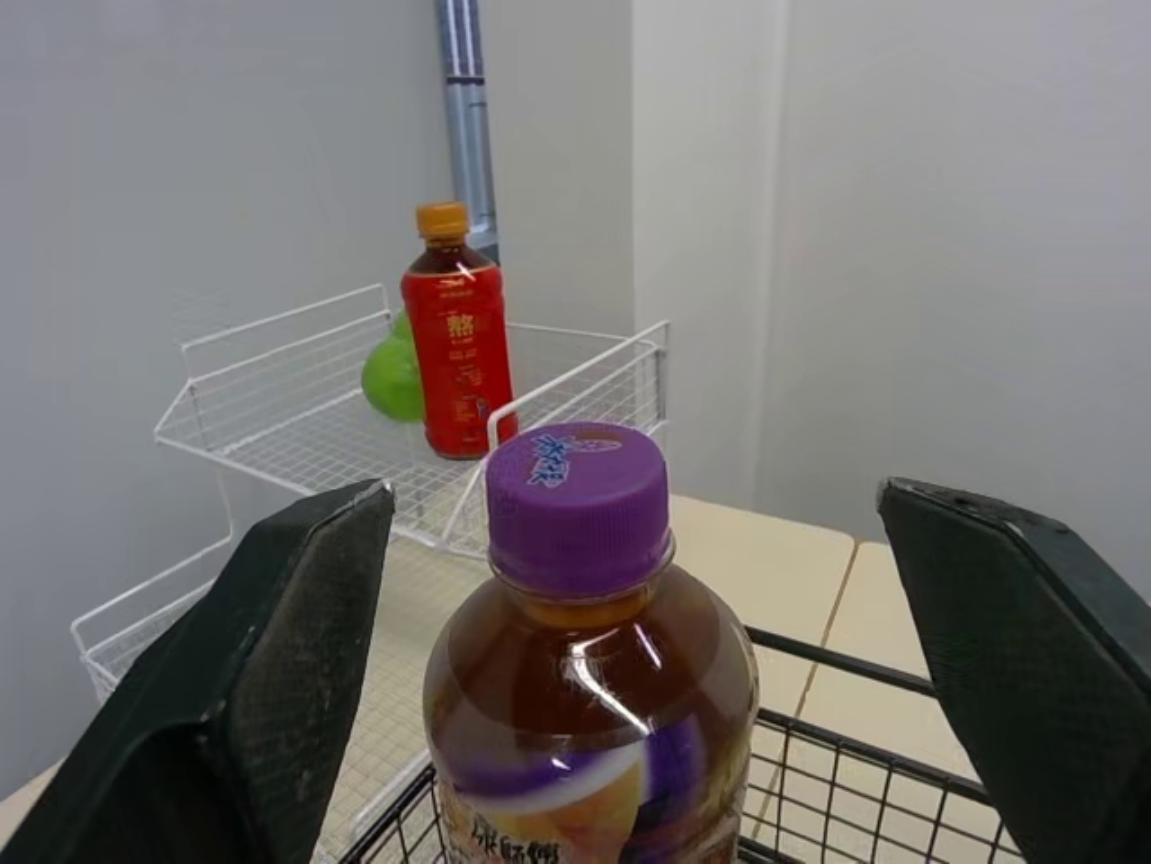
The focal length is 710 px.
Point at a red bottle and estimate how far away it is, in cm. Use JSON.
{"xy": [454, 288], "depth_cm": 33.7}
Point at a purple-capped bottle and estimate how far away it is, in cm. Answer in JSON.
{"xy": [594, 684], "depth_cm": 9.9}
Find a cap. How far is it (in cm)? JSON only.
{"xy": [578, 490], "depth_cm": 9.3}
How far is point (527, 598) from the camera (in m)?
0.10
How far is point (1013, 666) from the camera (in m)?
0.07
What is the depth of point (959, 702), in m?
0.08
